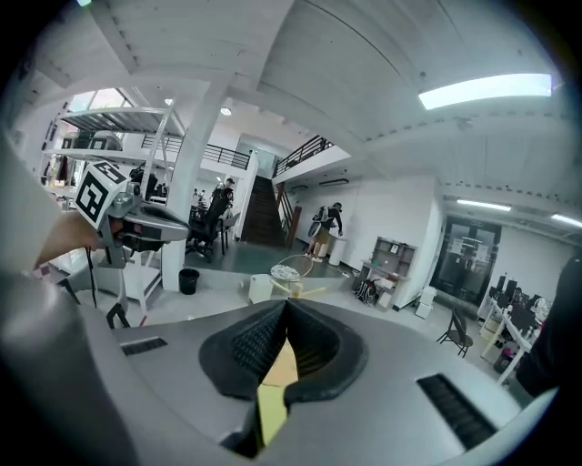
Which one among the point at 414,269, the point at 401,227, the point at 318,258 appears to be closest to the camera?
the point at 414,269

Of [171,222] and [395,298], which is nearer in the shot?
[171,222]

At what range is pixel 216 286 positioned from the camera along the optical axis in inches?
68.01

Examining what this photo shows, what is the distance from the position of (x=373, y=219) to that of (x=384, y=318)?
213.3cm

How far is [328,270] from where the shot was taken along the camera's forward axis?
292.7cm

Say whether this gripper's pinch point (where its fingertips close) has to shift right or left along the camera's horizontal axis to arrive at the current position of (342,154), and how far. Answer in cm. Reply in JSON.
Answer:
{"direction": "right", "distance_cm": 107.4}

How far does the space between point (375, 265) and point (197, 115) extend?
12.399 ft

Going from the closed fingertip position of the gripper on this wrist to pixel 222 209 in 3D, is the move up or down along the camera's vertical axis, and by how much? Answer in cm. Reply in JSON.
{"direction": "up", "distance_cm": 35.5}

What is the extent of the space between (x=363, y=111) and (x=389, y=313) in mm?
3313

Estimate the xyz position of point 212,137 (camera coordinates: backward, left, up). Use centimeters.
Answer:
(-541.7, 377.0, 449.3)

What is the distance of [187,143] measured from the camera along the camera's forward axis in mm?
1141

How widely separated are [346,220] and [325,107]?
2.866 m

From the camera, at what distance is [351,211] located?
3.618m

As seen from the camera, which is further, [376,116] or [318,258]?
[318,258]

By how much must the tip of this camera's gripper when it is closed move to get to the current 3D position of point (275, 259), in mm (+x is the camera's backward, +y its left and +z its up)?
(-2695, 280, -567)

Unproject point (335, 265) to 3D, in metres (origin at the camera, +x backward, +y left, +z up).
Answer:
(-3.387, -1.172, -0.912)

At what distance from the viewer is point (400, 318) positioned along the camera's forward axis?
182.6 centimetres

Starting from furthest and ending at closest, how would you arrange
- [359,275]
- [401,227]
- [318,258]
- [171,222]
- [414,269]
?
[318,258], [359,275], [401,227], [414,269], [171,222]

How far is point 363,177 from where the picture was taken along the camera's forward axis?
11.102ft

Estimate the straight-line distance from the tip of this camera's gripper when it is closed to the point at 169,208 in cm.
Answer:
173.3

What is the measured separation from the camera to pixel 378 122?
1458 mm

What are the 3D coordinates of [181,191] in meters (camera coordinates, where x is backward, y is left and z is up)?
(-1.227, 1.170, 0.416)

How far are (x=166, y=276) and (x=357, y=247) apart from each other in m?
3.771

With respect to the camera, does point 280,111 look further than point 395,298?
No

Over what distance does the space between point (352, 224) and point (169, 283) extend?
395.6 cm

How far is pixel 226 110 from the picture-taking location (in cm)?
423.5

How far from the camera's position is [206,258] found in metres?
1.865
